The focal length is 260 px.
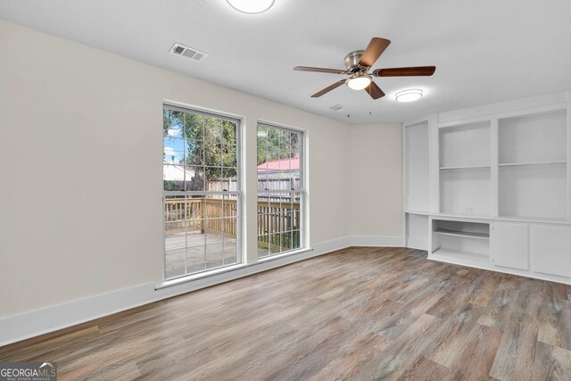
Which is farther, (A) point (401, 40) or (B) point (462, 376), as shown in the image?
(A) point (401, 40)

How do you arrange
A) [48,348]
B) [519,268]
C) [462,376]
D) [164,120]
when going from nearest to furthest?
[462,376] → [48,348] → [164,120] → [519,268]

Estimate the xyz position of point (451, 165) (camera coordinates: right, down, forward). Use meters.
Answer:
(3.18, -0.48, 5.00)

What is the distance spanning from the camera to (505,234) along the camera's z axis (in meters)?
3.99

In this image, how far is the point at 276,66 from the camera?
2992 mm

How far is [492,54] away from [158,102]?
12.0ft

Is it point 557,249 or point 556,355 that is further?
point 557,249

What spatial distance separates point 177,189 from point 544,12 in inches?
153

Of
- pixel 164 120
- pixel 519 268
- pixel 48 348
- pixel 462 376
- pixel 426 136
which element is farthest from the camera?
pixel 426 136

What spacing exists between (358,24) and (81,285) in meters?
3.50

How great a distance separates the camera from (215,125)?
12.1 feet

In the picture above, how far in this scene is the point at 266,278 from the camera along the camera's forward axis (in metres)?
3.75

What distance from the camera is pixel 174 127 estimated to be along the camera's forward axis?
10.9ft

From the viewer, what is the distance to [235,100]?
376cm

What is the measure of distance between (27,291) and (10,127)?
1.42 meters

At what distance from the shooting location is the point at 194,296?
3146 millimetres

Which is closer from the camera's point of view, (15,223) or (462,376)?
(462,376)

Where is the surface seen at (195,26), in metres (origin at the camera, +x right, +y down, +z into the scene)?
(-0.77, -1.42, 2.26)

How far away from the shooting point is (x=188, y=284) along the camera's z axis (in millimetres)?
3277

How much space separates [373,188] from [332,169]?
3.60 feet

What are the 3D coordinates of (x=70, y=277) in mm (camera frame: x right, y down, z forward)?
(-2048, 831, 2486)

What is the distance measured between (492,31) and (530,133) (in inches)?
114

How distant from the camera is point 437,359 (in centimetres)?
199
